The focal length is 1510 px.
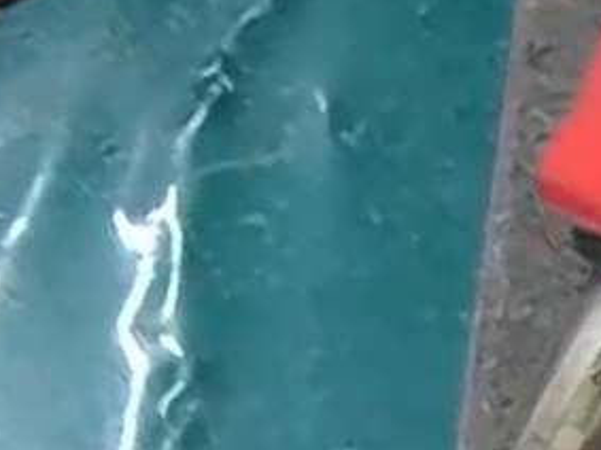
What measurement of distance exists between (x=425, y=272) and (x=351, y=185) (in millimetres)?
29

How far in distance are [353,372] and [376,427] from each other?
0.014 meters

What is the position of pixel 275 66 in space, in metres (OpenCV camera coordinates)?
(-0.006, -0.035, 0.334)

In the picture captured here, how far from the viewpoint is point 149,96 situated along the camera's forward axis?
32.5 cm

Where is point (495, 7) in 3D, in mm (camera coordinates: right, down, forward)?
(46, -51, 355)

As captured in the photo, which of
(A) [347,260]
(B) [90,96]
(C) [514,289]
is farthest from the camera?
(B) [90,96]

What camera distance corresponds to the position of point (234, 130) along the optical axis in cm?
31.7

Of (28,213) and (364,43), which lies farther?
(364,43)

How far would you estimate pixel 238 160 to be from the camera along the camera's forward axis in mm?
310

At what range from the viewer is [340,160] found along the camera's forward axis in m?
0.313

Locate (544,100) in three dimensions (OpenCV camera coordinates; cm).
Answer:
(4.8, -2.4, 29.6)

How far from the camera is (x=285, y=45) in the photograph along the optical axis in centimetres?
34.1

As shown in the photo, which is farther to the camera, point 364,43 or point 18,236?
point 364,43

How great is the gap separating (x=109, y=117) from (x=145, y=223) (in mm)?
34

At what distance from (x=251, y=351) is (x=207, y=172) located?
49mm

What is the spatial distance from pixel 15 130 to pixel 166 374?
75 millimetres

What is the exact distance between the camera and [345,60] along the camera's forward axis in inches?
13.29

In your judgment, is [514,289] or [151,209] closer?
[514,289]

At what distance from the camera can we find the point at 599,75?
156 millimetres

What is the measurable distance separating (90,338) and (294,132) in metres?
0.071

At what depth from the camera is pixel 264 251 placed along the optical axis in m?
0.292

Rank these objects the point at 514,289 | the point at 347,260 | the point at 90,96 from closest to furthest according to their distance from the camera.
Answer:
the point at 514,289 < the point at 347,260 < the point at 90,96

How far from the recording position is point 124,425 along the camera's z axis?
25.7 centimetres
